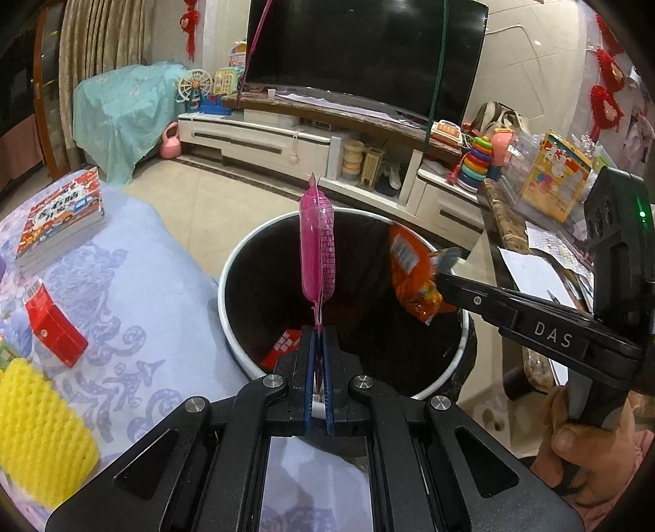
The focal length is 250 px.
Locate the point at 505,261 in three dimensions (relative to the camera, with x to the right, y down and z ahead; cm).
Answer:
(30.9, -1.2, 32.6)

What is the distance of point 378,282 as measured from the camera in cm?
28.9

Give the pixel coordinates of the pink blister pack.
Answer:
(317, 251)

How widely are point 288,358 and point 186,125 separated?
182.6 cm

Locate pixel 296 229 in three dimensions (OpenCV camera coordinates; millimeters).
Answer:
(-19, -41, 258)

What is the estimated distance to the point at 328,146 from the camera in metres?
1.063

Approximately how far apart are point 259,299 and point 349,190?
1005 millimetres

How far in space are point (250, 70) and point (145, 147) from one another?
33.75 inches

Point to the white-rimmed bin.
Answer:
(230, 277)

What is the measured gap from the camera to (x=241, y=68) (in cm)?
115.5

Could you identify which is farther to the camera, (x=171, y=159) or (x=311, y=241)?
(x=171, y=159)

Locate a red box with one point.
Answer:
(52, 327)

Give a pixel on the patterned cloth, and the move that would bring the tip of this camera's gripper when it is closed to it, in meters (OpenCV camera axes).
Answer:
(135, 286), offset (-0.163, -0.019, 0.057)

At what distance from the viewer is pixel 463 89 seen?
0.728 m

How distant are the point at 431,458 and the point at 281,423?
46 mm

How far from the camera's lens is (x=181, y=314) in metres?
0.174

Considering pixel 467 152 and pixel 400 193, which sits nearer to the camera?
pixel 467 152

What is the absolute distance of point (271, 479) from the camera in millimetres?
110

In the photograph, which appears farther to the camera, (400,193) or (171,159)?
(171,159)

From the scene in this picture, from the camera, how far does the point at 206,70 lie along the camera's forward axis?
1.288m

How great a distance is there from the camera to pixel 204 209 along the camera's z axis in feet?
3.727
